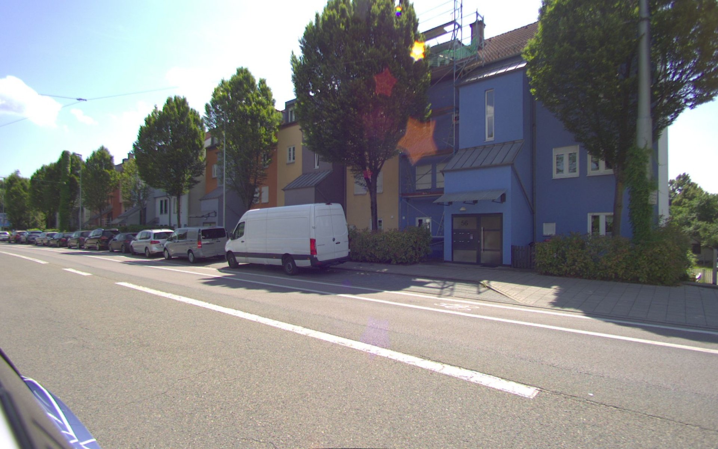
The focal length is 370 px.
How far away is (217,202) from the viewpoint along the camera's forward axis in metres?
29.3

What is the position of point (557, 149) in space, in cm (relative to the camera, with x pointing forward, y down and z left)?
(1563, -301, -852)

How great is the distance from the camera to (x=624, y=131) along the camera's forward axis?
12.0 metres

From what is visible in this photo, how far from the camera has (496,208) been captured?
1469 cm

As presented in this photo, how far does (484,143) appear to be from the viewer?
16.5m

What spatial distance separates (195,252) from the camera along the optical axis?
19.7 m

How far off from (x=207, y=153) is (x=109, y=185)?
56.3ft

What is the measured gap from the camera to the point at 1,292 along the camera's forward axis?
30.3 ft

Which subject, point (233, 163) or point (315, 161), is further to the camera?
point (233, 163)

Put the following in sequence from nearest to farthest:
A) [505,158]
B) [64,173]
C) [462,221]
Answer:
[505,158]
[462,221]
[64,173]

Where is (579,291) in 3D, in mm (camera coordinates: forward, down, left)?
(9842, 1741, -5975)

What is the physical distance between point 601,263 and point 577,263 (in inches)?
33.4

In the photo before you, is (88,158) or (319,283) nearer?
(319,283)

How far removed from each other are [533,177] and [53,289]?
676 inches

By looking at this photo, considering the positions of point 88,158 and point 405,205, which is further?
point 88,158

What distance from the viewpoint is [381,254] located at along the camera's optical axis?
16466 mm

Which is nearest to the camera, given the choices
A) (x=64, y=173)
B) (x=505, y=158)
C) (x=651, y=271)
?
(x=651, y=271)

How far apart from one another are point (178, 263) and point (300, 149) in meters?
11.0

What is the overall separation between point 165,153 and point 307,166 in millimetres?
14431

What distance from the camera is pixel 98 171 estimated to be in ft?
142

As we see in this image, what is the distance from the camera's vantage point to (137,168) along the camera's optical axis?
36839 millimetres

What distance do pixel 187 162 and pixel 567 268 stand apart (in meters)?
28.9

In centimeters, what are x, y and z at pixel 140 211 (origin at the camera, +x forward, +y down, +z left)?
(3751, -117, 2136)
